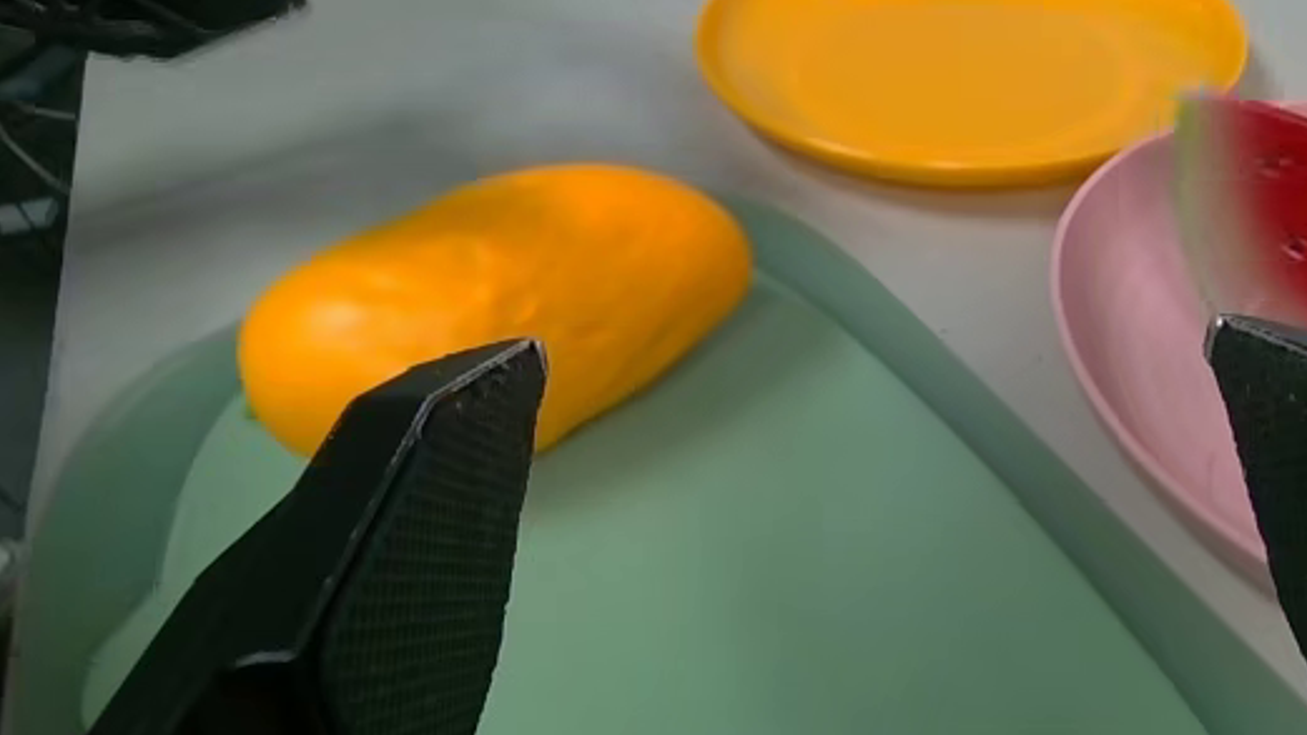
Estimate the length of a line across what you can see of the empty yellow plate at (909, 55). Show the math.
True size ≈ 18.9 cm
Endpoints: (696, 55), (1248, 55)
Size in pixels = 1248 − 696 = 552 px
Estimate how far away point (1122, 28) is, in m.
0.378
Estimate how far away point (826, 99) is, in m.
0.350
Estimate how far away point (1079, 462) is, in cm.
21.9
